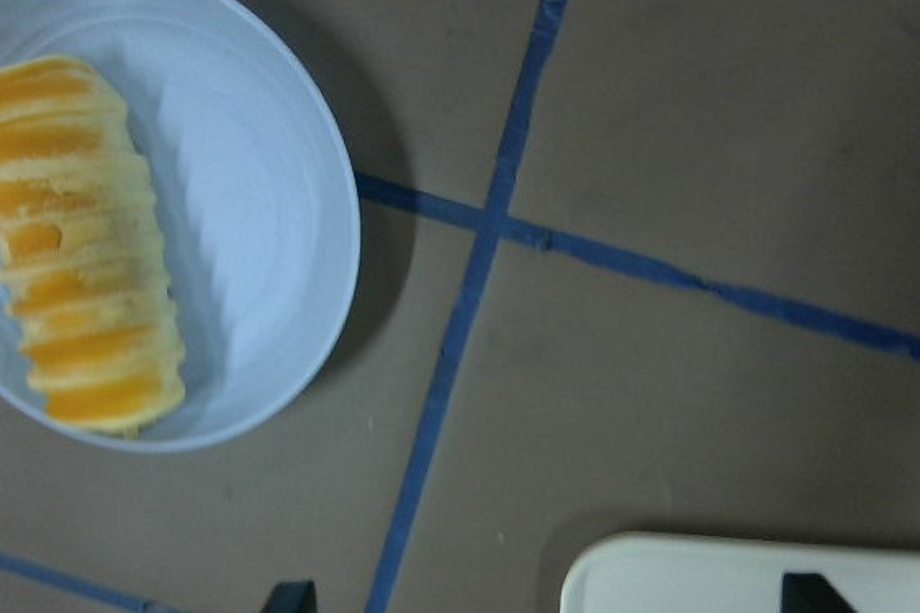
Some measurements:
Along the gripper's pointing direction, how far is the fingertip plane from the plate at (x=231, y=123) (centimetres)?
Around 17.3 cm

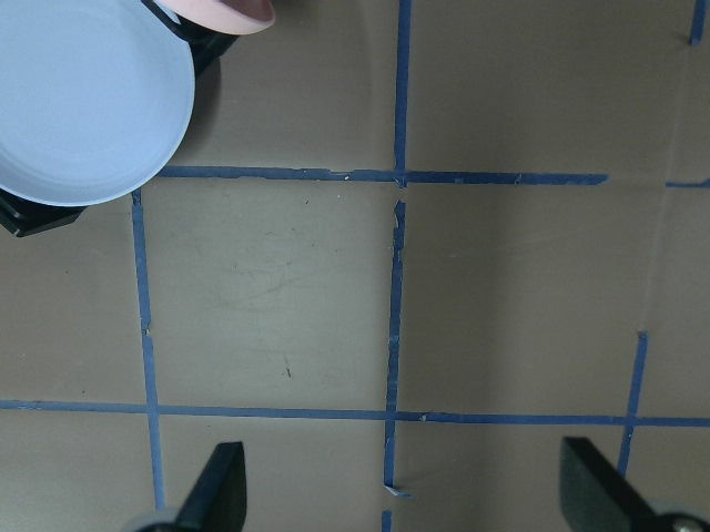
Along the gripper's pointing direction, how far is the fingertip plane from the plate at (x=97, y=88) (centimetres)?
Around 29.0 cm

